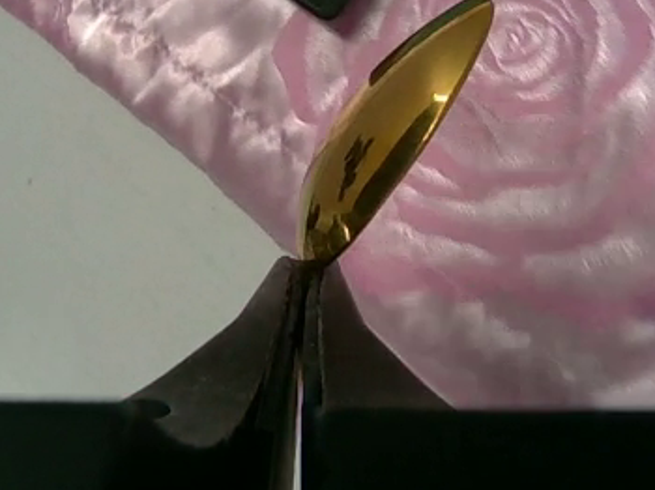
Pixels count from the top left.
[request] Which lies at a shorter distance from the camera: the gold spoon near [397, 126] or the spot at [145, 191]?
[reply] The gold spoon near [397, 126].
